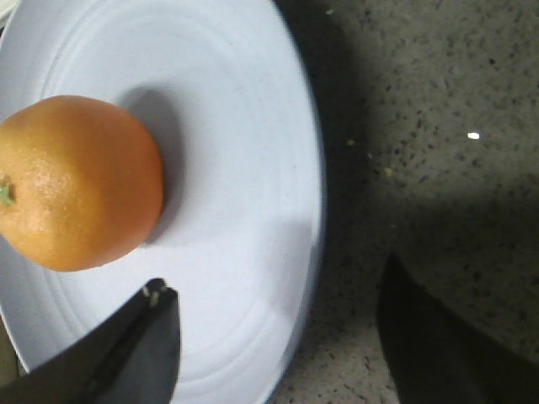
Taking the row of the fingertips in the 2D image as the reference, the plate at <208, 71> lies above it.
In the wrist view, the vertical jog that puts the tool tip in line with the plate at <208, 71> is 0.057 meters up.
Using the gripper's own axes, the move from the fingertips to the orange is 0.070 meters left, 0.026 meters up and 0.045 meters forward.
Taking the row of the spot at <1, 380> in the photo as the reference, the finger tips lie above it.
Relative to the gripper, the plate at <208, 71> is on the left.
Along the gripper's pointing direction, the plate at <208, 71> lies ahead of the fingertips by 0.082 meters.
